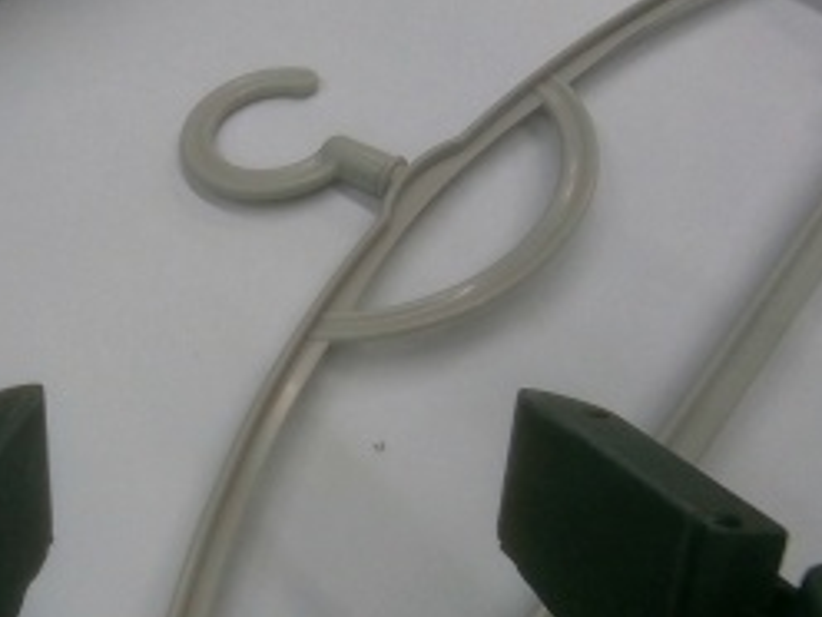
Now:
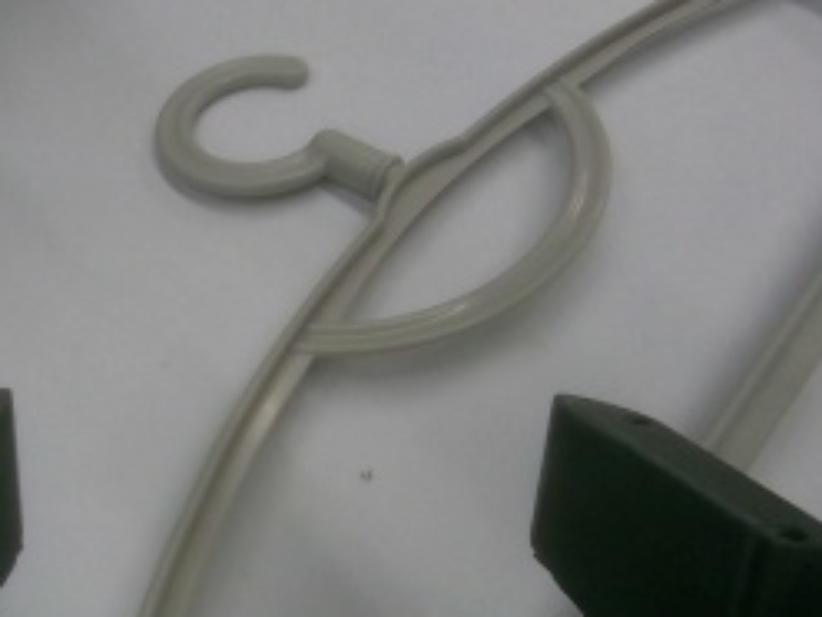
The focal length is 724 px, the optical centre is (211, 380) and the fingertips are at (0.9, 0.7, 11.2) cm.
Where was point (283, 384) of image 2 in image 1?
[302, 368]
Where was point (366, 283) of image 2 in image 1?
[375, 274]
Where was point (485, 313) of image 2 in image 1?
[483, 297]
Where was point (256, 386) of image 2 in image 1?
[278, 371]
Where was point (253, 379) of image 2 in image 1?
[274, 365]
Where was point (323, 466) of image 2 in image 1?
[340, 439]
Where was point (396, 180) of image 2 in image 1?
[399, 180]
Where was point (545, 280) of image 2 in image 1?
[538, 264]
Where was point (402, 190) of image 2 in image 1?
[406, 189]
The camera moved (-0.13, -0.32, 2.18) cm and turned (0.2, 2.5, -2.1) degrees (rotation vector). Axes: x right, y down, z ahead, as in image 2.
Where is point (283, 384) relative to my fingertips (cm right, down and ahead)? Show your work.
In image 1: (302, 368)
Lens distortion: small
With the camera's turn undone = (302, 368) rotated by (-0.2, -2.5, 2.1) degrees = (270, 373)
Parallax in x = 270 - 283 = -13 px
Pixels from centre = 270 - 211 = 59 px
Depth = (focal length * move right - pixels from centre * move ahead) / parallax = (724 * (-0.13) - 59 * 2.18) / (-13) = (-94.12 - 128.62) / (-13) = -222.74 / (-13) = 17.1 cm
Right of the camera = (x - centre x) * depth / focal length = (283 - 211) * 17.1 / 724 = 1.7 cm
Down from the camera = (y - centre y) * depth / focal length = (384 - 380) * 17.1 / 724 = 0.1 cm
Offset = (right, down, depth) - fingertips = (1.7, 0.1, 17.1) - (0.9, 0.7, 11.2) = (0.8, -0.6, 5.9) cm
Would closing now pinch that exact spot? no
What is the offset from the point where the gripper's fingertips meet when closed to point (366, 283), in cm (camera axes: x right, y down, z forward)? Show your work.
In image 1: (375, 274)
Lens distortion: small
With the camera's turn undone = (375, 274) rotated by (-0.2, -2.5, 2.1) degrees = (346, 283)
Parallax in x = 346 - 366 = -20 px
Pixels from centre = 346 - 211 = 135 px
Depth = (focal length * move right - pixels from centre * move ahead) / parallax = (724 * (-0.13) - 135 * 2.18) / (-20) = (-94.12 - 294.3) / (-20) = -388.42 / (-20) = 19.4 cm
Right of the camera = (x - centre x) * depth / focal length = (366 - 211) * 19.4 / 724 = 4.2 cm
Down from the camera = (y - centre y) * depth / focal length = (283 - 380) * 19.4 / 724 = -2.6 cm
Offset = (right, down, depth) - fingertips = (4.2, -2.6, 19.4) - (0.9, 0.7, 11.2) = (3.3, -3.3, 8.2) cm
Would closing now pinch that exact spot? no
